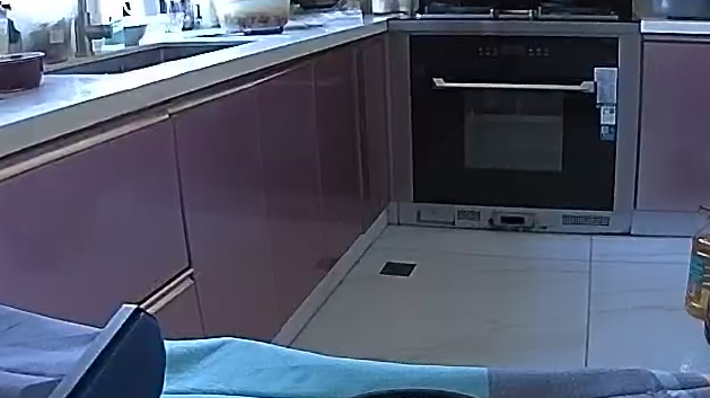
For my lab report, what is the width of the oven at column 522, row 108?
83 centimeters.
